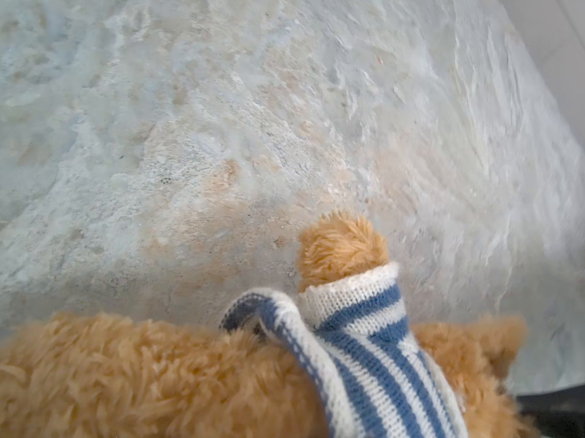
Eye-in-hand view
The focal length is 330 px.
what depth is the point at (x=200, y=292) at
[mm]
217 millimetres from the camera.
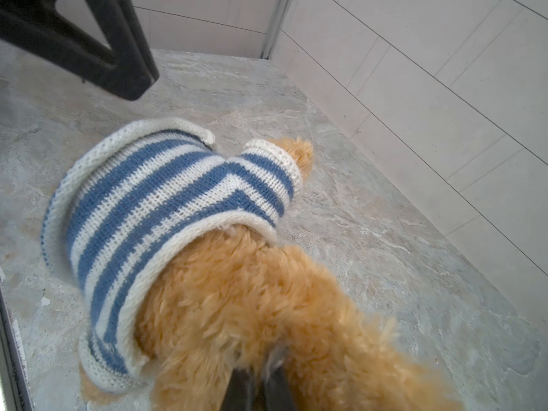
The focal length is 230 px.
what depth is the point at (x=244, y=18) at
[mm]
701 millimetres from the camera.
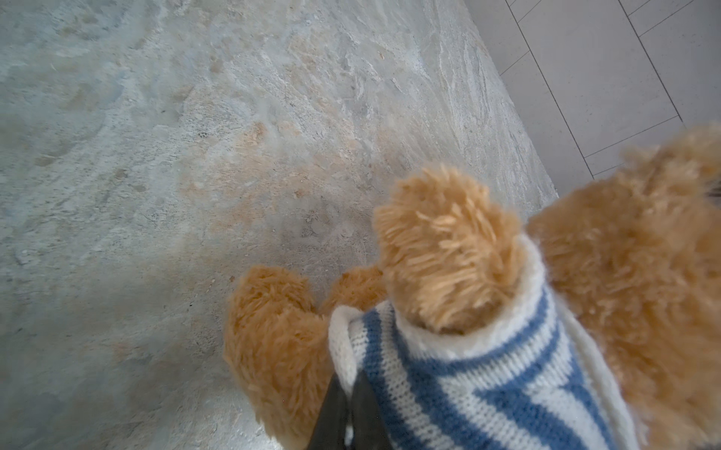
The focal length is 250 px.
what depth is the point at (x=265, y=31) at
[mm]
255 millimetres from the camera.
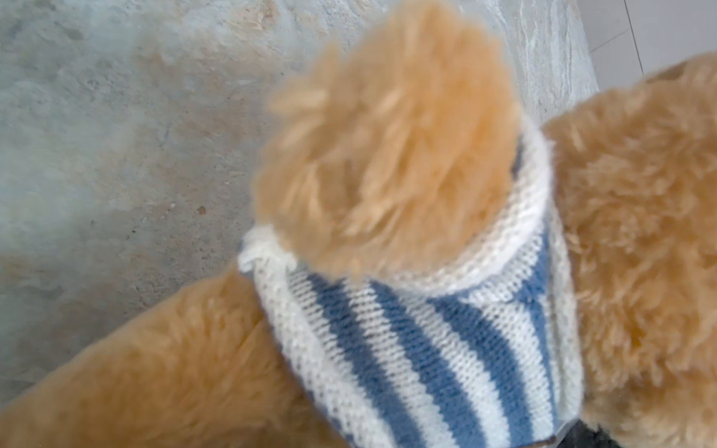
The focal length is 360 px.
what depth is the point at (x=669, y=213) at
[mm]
77 millimetres from the camera.
